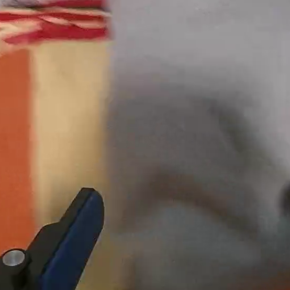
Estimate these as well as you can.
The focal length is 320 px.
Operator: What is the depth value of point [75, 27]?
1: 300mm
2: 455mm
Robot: 1
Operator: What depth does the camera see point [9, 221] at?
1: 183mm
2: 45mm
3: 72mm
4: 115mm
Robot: 1
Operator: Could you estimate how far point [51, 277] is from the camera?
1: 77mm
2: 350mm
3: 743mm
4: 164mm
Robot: 1
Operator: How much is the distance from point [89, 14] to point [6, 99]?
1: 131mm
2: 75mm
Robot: 1
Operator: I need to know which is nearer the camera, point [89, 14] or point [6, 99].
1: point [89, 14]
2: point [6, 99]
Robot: 2
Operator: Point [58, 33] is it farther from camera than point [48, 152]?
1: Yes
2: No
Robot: 1
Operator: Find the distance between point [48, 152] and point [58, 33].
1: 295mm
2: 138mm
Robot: 2
